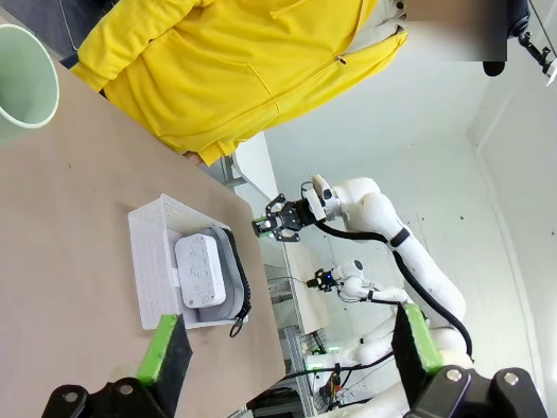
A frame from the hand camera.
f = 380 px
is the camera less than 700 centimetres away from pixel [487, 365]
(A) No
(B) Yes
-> B
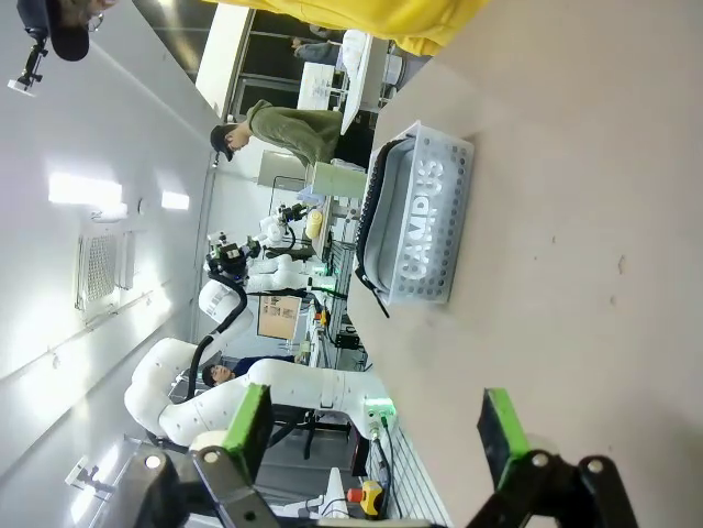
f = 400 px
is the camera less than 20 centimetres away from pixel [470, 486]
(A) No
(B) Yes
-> A
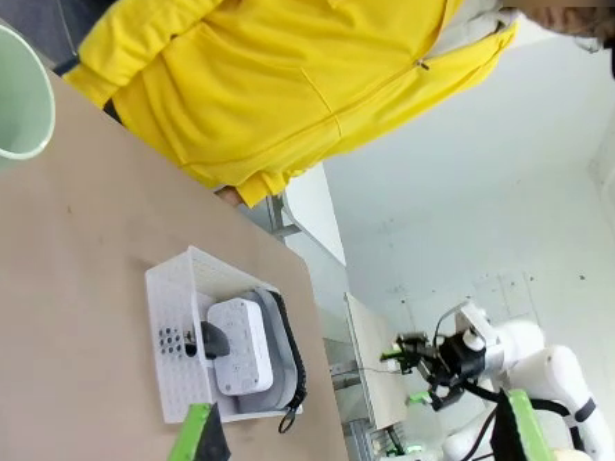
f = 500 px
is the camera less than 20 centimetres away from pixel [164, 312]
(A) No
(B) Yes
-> A
